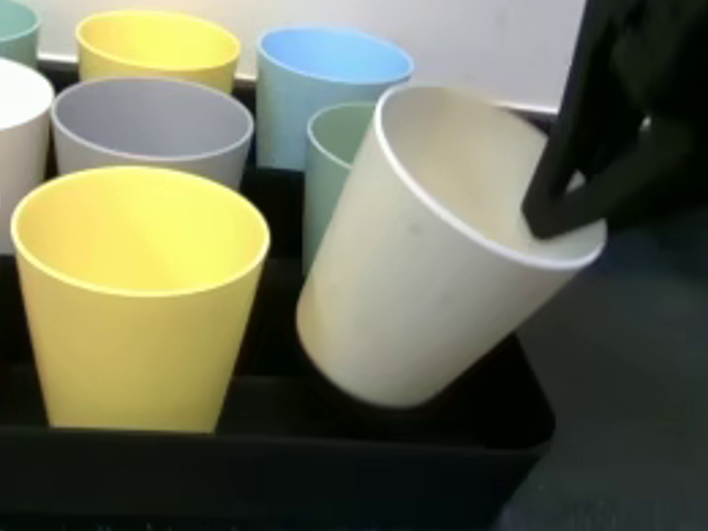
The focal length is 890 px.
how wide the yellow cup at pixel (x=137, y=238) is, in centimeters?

6.6 centimeters

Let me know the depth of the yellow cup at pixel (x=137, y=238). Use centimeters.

30.4 centimeters

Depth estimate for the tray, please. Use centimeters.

27.6 centimeters

